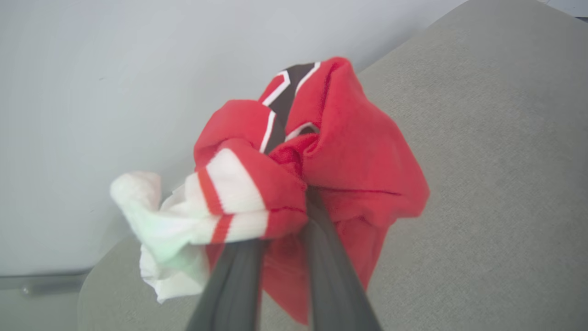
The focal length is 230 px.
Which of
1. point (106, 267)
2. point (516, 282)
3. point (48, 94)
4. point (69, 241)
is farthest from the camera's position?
point (69, 241)

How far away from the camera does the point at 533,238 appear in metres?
0.27

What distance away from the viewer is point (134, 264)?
0.34 metres

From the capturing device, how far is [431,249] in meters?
0.28

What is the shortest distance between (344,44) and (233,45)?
0.30 metres

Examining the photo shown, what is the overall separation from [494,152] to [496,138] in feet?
0.09

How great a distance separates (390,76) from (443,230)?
0.29 meters

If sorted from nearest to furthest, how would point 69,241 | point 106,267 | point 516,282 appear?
point 516,282 → point 106,267 → point 69,241

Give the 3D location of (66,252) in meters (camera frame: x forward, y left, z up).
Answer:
(0.555, 0.593, -0.246)

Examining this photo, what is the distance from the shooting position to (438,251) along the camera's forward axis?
279 millimetres

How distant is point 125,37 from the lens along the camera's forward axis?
310 millimetres

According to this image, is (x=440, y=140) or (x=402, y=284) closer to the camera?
(x=402, y=284)

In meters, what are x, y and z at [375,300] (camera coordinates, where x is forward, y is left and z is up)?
(0.265, -0.101, -0.172)

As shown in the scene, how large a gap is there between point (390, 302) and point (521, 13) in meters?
0.67

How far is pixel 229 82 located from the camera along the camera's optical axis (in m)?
0.46

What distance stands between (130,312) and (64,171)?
29.1 cm

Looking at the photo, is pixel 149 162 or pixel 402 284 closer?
pixel 402 284

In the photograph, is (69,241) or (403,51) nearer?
(403,51)

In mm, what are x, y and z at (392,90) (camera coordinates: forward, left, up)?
(407, -182, 124)

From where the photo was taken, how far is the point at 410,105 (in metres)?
0.38

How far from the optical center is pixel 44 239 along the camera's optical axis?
19.08 inches

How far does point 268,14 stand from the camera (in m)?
0.40

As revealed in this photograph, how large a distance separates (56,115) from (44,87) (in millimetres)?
50
